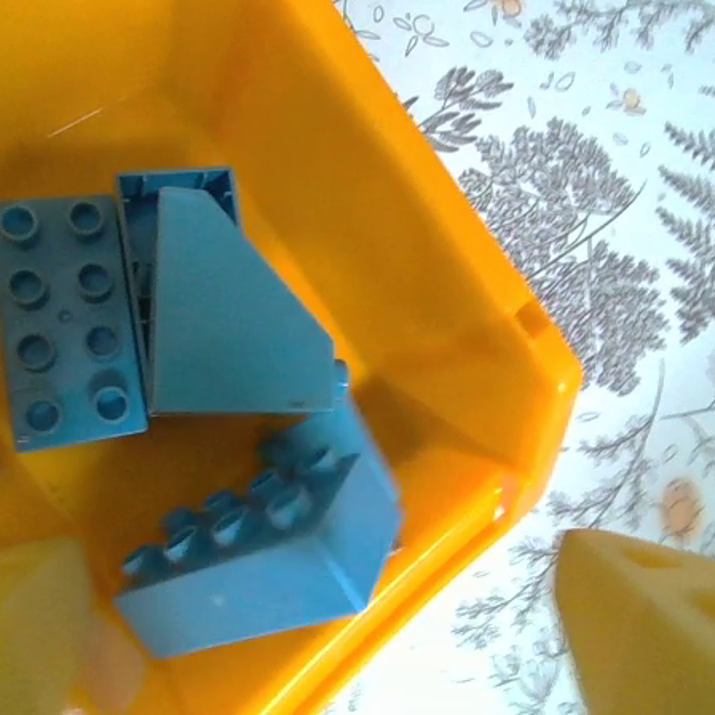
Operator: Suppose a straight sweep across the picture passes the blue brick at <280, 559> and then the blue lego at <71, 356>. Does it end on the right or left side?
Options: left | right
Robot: left
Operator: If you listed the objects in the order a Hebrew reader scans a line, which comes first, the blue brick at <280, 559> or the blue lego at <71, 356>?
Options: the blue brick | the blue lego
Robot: the blue brick
